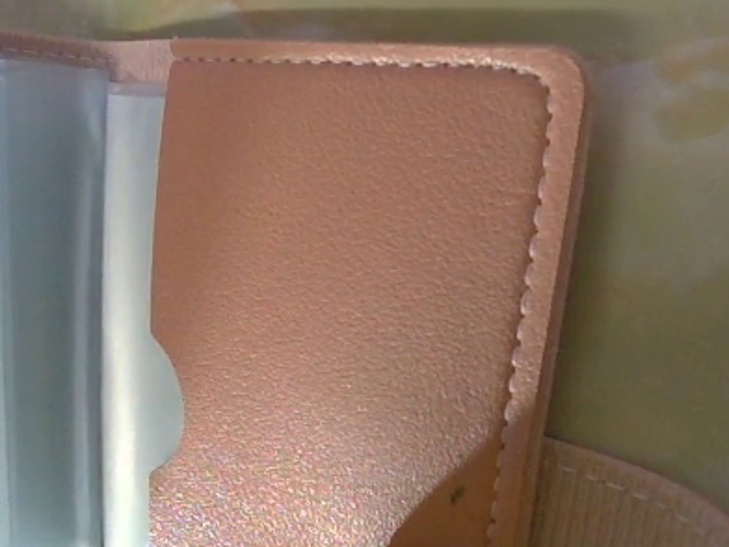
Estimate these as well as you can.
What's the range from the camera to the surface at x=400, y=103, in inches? 3.3
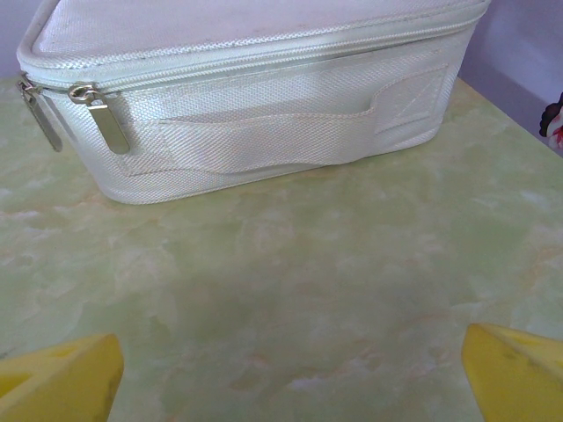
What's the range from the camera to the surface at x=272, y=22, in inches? 6.7
